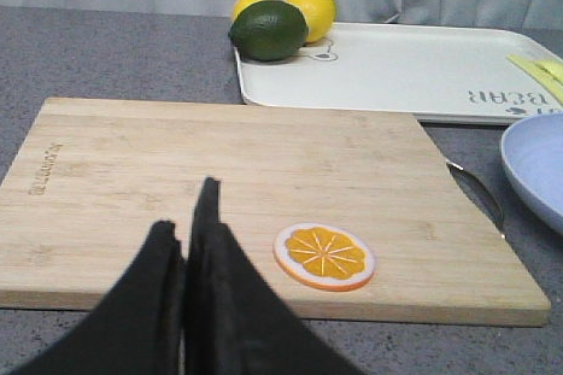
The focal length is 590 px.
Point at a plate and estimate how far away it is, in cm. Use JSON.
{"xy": [539, 145], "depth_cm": 49.8}
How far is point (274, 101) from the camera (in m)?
0.58
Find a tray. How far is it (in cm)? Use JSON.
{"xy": [438, 72], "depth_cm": 67.0}
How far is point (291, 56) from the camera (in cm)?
67.7
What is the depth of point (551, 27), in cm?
84.5
